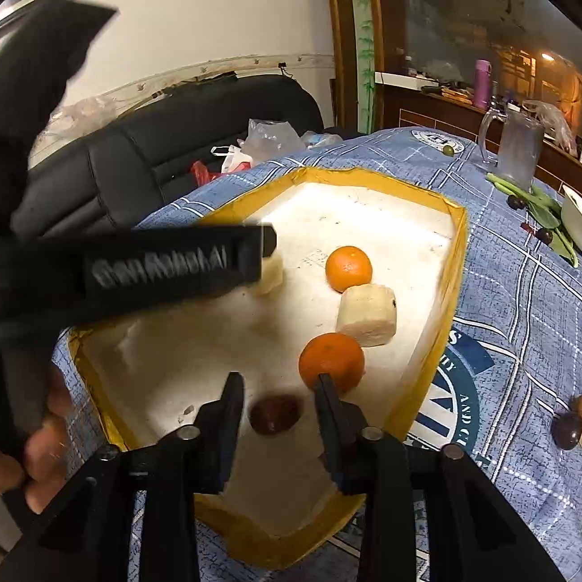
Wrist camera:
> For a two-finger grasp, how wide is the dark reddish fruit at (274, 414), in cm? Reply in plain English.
A grasp on the dark reddish fruit at (274, 414) requires a jaw opening of about 3.0 cm.
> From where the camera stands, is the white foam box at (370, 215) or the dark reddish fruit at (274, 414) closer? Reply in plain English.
The nearer to the camera, of the white foam box at (370, 215) and the dark reddish fruit at (274, 414), is the dark reddish fruit.
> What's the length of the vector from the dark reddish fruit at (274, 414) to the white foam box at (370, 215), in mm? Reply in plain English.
The segment joining the dark reddish fruit at (274, 414) and the white foam box at (370, 215) has a length of 219 mm.
